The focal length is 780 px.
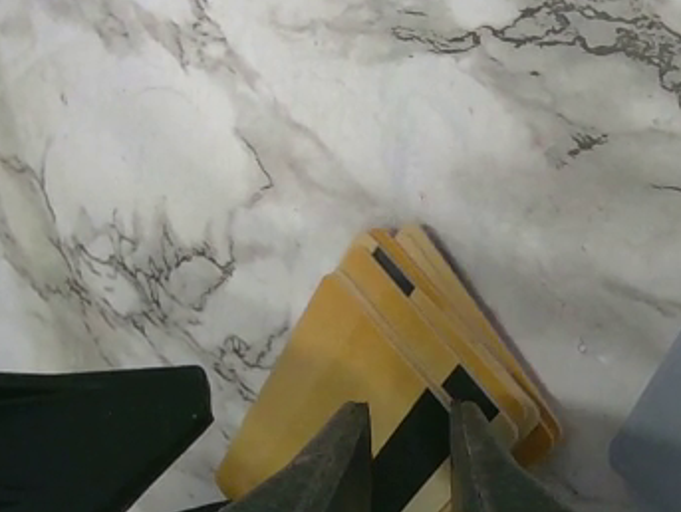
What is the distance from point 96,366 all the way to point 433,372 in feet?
0.48

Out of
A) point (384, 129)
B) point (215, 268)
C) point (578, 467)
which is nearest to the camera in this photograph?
point (578, 467)

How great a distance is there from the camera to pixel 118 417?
0.15 metres

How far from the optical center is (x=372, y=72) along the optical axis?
16.7 centimetres

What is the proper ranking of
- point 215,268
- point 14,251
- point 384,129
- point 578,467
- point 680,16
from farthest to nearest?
1. point 14,251
2. point 215,268
3. point 384,129
4. point 578,467
5. point 680,16

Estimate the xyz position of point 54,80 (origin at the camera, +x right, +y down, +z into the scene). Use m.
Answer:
(-0.086, -0.053, 0.254)

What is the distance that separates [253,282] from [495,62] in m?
0.09

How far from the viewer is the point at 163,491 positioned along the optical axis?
0.827 ft

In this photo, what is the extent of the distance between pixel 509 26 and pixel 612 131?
0.03 metres

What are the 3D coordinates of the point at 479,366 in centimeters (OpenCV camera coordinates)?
(2.8, 2.2, 15.3)

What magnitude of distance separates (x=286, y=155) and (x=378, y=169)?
0.093 ft

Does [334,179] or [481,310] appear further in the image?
[334,179]

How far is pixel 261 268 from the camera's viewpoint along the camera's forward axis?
0.20 metres

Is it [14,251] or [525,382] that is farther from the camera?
[14,251]

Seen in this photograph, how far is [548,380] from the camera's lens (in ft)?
0.48

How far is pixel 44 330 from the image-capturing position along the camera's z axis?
11.34 inches

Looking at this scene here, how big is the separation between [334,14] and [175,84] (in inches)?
2.32

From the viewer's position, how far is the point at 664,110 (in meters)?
0.12

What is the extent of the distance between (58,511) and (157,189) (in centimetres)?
10.9

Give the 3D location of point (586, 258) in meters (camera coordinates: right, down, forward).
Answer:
(0.045, 0.000, 0.138)

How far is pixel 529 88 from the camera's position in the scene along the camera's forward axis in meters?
0.14

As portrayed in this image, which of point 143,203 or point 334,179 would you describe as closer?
point 334,179

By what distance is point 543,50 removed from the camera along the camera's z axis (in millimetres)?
139
